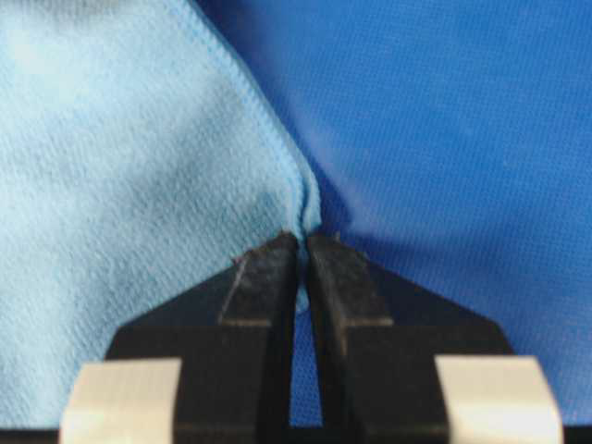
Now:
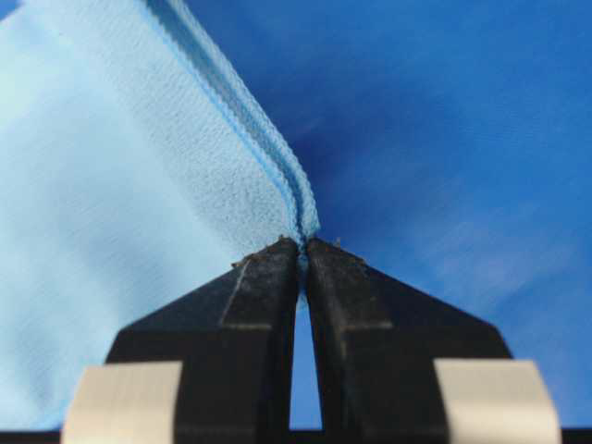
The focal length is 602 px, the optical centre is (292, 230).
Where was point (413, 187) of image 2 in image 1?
[473, 217]
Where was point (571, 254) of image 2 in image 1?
out of view
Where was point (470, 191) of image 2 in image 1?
[566, 226]
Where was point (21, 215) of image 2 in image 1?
out of view
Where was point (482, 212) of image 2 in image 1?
[584, 260]
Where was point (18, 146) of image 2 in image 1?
out of view
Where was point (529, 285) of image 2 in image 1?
out of view
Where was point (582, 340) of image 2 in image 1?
out of view
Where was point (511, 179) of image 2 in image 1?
out of view
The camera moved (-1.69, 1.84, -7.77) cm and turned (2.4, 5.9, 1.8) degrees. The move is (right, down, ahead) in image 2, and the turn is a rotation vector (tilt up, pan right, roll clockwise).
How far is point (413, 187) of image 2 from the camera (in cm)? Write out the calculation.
Same point in image 1: (473, 217)
Lens distortion: small
With the camera's turn undone = (473, 217) rotated by (-2.4, -5.9, -1.8) degrees = (407, 238)
Disparity in y = 238 - 187 = 51 px
Pixels from centre = 238 - 230 = 8 px
Depth = (focal length * move down - pixels from centre * move ahead) / disparity = (602 * 1.84 - 8 * (-7.77)) / 51 = (1107.68 - (-62.16)) / 51 = 1169.84 / 51 = 22.9 cm
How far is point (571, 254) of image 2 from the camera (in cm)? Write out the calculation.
Same point in image 1: out of view, so can't triangulate
Estimated depth: about 22.7 cm
